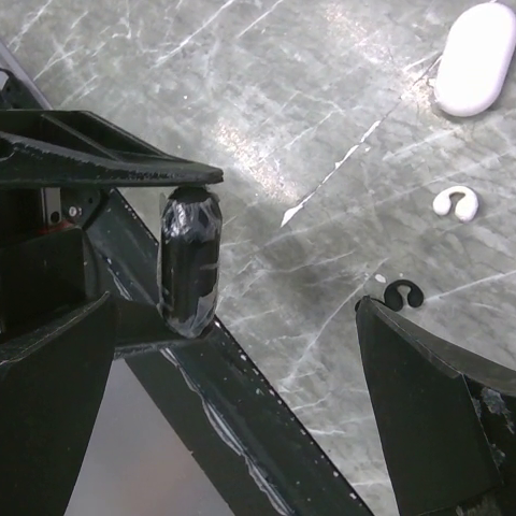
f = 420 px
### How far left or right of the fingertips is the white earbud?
0.148 metres right

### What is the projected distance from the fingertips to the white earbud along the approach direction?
0.123 metres

